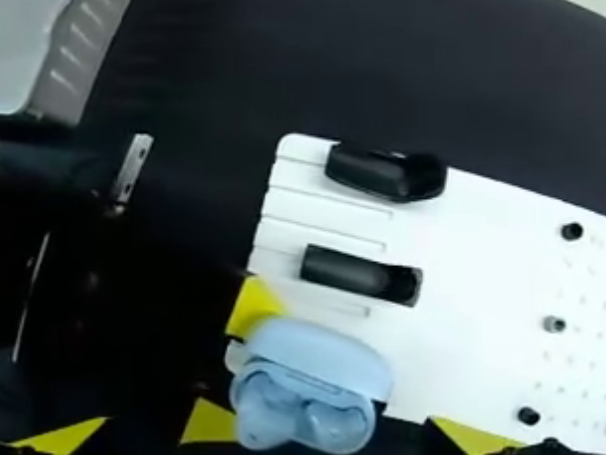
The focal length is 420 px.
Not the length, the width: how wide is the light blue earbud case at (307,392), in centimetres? 4.8
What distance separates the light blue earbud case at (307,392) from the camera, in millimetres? 129
